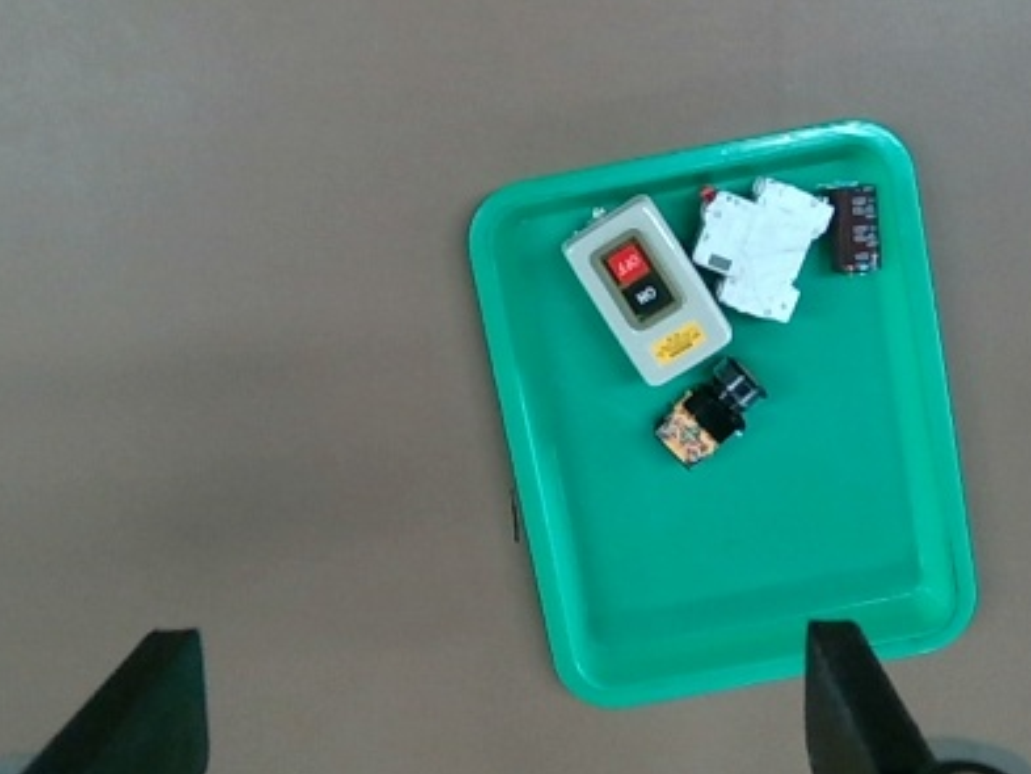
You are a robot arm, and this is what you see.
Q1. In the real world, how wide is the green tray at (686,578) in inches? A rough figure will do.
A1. 10 inches

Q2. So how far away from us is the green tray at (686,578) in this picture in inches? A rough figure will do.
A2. 25 inches

